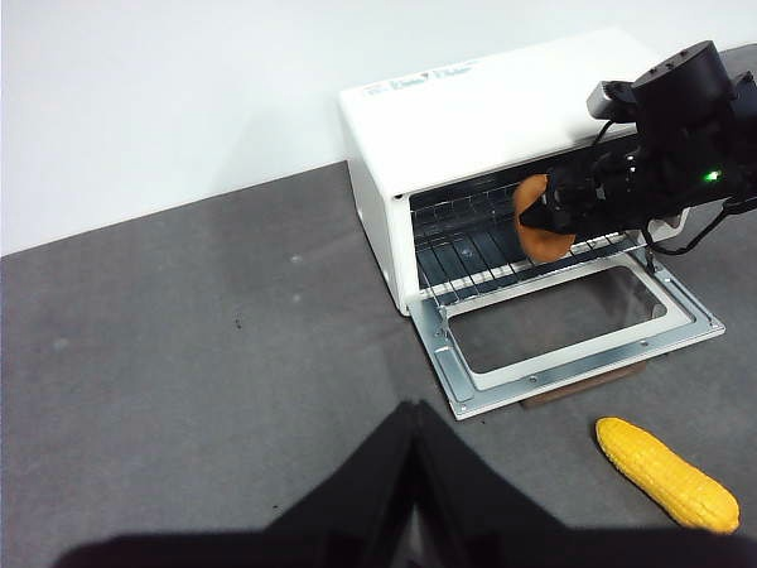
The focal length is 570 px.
Side of the corn @ column 697, row 501 with respect to the end effector: left or right? Tell me briefly.
=> Right, judging by the image.
Would the gripper still be short of the corn @ column 697, row 501 after advancing 0.16m in the direction it points?
=> yes
Please tell me if, in the camera image, the end effector must shift up or down to be aimed at the corn @ column 697, row 501. Tell me briefly.
=> Down from the camera's view.
